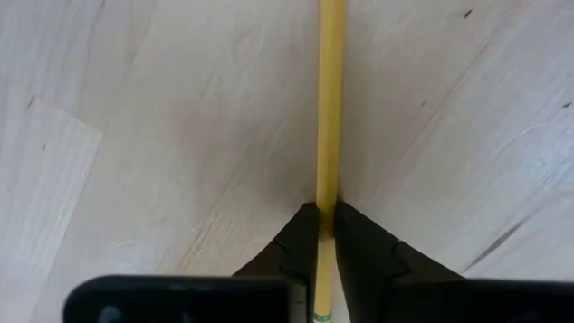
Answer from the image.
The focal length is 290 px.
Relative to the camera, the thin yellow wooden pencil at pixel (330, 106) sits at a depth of 3.4 inches.
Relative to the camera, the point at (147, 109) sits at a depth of 3.6 inches.
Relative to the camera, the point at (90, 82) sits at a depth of 3.6 inches.
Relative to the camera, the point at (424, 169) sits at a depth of 3.6 inches.
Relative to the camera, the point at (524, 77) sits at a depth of 3.2 inches.
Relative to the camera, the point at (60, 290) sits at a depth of 4.8 inches.
